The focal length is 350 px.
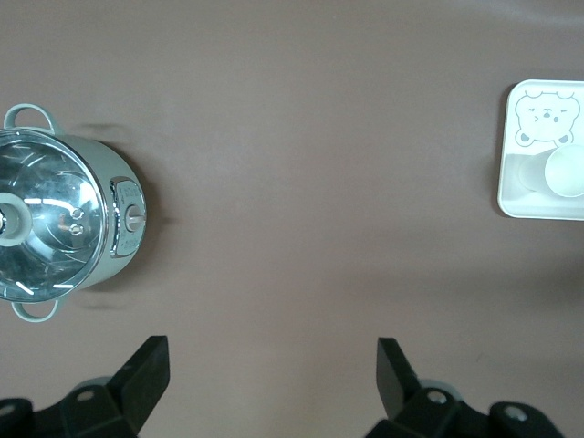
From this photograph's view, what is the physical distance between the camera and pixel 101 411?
96 mm

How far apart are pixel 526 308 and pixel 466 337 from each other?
0.113 metres

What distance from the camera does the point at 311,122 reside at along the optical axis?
58.8 cm

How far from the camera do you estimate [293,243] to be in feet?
1.996

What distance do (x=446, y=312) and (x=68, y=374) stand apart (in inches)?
27.27

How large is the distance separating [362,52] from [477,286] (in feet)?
1.439

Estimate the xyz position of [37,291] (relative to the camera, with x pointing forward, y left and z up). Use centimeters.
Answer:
(50.8, 37.3, -9.9)

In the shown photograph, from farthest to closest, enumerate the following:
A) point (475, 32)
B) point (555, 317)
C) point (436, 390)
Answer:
point (555, 317), point (475, 32), point (436, 390)

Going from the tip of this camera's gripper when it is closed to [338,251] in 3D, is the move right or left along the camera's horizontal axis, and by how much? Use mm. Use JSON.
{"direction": "right", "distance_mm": 86}

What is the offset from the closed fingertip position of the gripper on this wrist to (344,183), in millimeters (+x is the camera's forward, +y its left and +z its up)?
(432, -94, 128)

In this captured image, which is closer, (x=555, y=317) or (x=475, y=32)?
(x=475, y=32)

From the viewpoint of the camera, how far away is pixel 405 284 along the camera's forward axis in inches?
23.98

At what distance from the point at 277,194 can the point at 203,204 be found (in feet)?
0.421

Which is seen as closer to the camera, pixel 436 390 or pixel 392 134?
pixel 436 390

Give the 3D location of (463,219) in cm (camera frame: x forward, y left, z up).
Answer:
(59.5, -28.4, 0.6)

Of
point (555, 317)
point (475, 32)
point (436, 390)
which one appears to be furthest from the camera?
point (555, 317)

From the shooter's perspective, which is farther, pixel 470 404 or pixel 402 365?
pixel 470 404

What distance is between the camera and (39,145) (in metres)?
0.487

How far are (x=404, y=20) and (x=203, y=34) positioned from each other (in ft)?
1.082

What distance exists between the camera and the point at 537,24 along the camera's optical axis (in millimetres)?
562

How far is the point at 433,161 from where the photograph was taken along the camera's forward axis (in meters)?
0.587

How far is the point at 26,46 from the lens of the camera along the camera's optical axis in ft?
1.936

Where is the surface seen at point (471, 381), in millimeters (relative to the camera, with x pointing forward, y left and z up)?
(622, -313, -282)

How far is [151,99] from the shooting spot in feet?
1.944

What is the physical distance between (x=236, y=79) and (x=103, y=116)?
236 millimetres

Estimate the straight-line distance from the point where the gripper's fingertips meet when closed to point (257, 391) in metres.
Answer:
0.535

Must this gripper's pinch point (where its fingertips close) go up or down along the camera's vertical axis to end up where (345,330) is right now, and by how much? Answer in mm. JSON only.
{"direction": "down", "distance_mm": 127}
